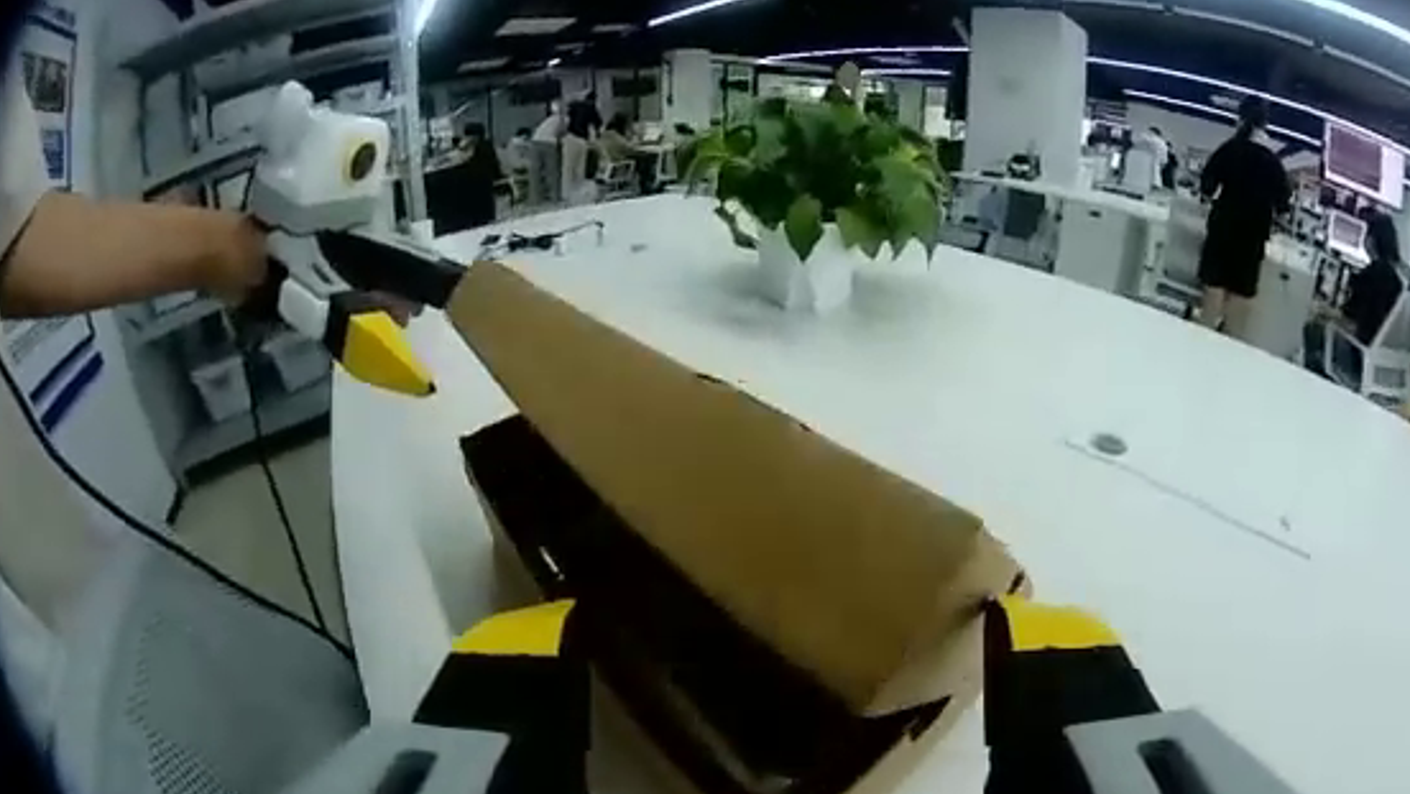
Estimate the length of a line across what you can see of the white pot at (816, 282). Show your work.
Actual size ≈ 13.1 cm
Edge pixels: (760, 271), (852, 268)
Apparent size = √((852 - 760)² + (271 - 268)²) = 92 px
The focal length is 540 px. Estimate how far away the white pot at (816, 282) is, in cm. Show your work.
Distance = focal length × actual size / apparent size = 540 × 13.1 / 92 = 76.9 cm
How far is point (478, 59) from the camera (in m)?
4.972
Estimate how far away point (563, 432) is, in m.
0.152
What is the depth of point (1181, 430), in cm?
47.2
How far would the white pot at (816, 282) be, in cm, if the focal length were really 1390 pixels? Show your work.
Distance = focal length × actual size / apparent size = 1390 × 13.1 / 92 = 197.9 cm
